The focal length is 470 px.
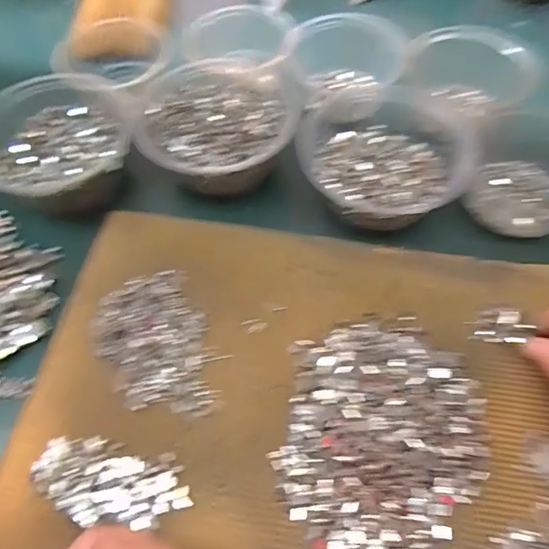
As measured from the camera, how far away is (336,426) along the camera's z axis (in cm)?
30.3

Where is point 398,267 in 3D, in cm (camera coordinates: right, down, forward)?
(10.2, -0.6, 38.8)

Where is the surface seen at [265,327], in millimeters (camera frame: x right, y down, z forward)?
(-7, 40, 357)

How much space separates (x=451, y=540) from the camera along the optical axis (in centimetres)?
28.0

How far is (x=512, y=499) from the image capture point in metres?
0.294

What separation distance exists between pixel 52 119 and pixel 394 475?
16.33 inches

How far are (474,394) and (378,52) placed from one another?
15.67 inches

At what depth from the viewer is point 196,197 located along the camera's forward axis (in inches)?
17.92

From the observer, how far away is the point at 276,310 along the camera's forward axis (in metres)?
0.364

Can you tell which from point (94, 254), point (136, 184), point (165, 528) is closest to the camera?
point (165, 528)

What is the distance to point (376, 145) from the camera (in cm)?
41.9

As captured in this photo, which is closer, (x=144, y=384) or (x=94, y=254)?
(x=144, y=384)

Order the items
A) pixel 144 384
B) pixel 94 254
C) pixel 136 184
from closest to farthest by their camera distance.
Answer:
pixel 144 384 < pixel 94 254 < pixel 136 184

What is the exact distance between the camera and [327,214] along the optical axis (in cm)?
43.5

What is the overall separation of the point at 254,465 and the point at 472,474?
139 millimetres

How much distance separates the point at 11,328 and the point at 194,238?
0.513 feet

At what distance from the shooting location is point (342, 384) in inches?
12.36

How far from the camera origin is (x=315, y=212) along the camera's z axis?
43.9cm

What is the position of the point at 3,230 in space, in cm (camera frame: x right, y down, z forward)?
(-24.2, -4.0, 41.9)

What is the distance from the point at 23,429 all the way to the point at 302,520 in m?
0.197

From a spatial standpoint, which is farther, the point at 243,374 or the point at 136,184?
the point at 136,184

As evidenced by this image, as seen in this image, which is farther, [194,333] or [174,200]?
[174,200]
